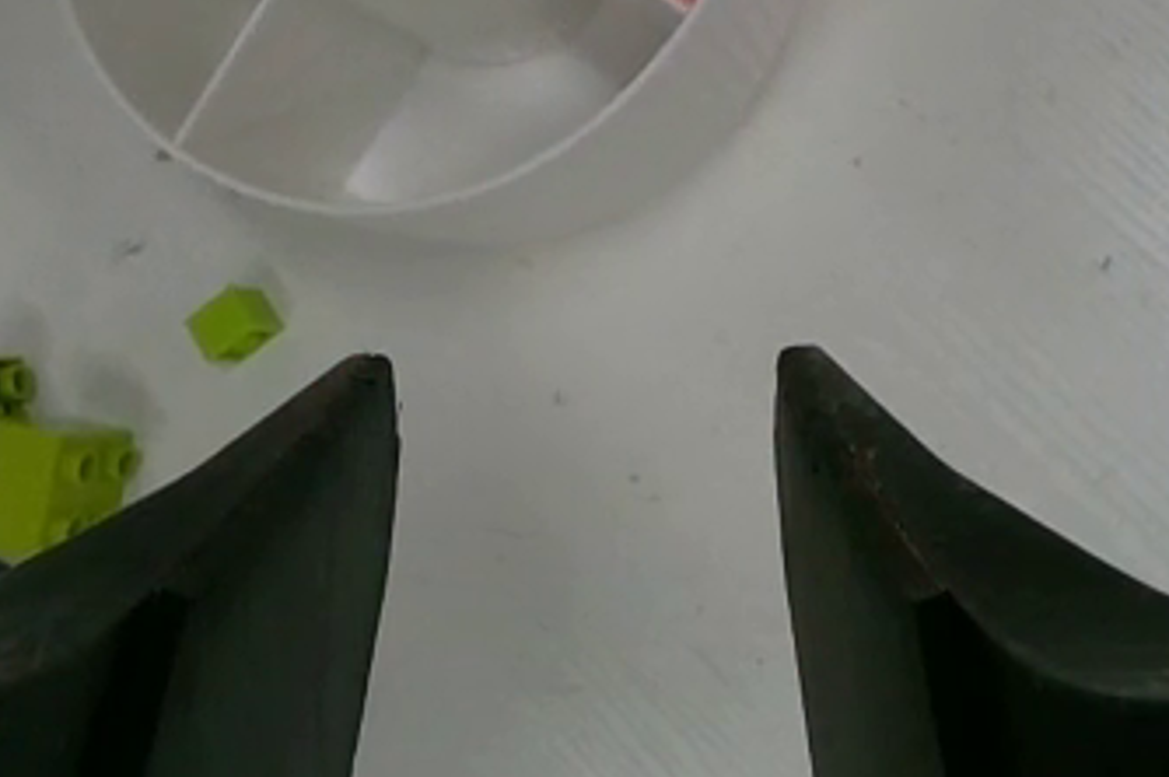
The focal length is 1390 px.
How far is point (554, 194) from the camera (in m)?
0.28
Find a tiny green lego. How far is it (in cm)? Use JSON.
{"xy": [232, 323], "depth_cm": 34.4}
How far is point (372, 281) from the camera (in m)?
0.35
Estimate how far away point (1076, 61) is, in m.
0.32
